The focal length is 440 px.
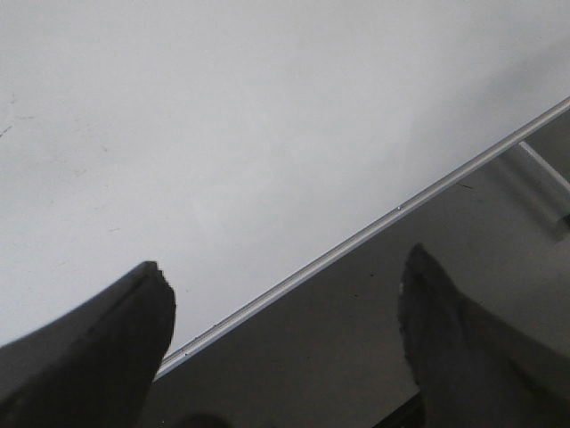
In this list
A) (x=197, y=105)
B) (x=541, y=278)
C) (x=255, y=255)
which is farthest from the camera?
(x=541, y=278)

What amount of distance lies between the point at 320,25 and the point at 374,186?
0.182 metres

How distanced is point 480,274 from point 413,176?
0.787 meters

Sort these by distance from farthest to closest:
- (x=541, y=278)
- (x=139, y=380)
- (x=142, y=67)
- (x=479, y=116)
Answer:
(x=541, y=278), (x=479, y=116), (x=142, y=67), (x=139, y=380)

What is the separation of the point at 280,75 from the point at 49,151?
0.188m

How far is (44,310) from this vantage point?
367 mm

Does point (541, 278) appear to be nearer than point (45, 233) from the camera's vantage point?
No

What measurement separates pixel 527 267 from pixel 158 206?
1.088 metres

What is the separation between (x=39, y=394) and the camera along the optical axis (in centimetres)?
6.4

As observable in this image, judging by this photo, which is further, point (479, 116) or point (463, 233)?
point (463, 233)

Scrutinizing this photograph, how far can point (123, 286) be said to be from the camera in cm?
9.7

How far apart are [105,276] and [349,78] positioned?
0.279 metres

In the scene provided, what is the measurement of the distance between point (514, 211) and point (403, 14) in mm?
1004

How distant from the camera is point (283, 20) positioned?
1.156 feet

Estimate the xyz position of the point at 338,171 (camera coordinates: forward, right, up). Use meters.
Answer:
(0.441, 0.054, 0.023)

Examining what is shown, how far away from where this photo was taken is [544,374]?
67mm

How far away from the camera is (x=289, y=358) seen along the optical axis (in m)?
1.091

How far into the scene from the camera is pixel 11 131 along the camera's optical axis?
302mm

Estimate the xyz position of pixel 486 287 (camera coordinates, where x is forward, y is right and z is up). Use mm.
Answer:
(1133, 518, -240)

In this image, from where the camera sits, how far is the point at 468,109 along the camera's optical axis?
1.584 feet

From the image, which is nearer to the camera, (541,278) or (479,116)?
(479,116)

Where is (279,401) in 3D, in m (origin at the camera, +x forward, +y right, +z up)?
(1.049, -0.016, -0.495)

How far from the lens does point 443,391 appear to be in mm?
92
